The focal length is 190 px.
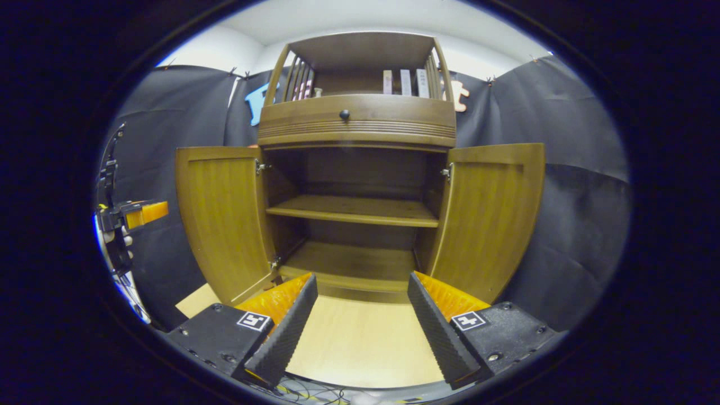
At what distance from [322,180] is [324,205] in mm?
289

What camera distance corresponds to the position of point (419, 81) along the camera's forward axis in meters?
0.555

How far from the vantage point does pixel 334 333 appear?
0.419m

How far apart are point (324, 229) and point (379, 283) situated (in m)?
0.433

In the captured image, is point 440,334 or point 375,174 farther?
point 375,174

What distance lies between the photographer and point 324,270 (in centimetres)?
64.3

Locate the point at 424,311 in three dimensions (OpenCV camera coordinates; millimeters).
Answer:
(43, 80, 97)

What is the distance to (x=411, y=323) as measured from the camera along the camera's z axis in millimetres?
466

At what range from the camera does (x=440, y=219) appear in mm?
472

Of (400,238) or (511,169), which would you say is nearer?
(511,169)

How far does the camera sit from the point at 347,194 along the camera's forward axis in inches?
33.47

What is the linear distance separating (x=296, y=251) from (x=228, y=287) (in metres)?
0.420

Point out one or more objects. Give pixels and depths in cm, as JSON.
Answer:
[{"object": "shoe cabinet", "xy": [358, 121], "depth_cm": 40.2}]

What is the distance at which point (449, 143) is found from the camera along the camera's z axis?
1.297 ft

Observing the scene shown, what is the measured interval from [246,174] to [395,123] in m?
0.424

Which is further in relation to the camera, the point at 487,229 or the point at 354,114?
the point at 354,114

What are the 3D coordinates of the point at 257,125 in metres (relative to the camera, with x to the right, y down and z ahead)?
(-0.666, -0.598, 0.914)

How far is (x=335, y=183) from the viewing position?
2.757 ft
